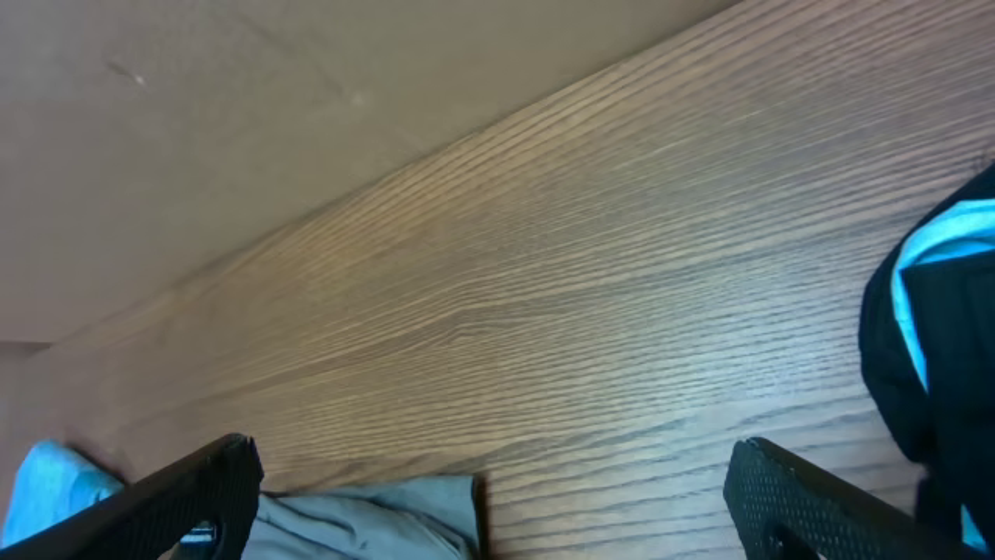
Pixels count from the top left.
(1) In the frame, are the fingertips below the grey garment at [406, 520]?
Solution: No.
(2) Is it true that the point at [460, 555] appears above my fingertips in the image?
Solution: No.
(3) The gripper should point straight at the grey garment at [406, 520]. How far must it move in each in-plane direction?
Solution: Left: 0.065 m, down: 0.242 m.
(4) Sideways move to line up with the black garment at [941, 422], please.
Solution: Right: 0.194 m.
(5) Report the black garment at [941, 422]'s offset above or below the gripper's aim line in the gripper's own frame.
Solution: Down: 0.076 m.
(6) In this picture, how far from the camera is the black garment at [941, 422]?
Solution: 0.217 m.
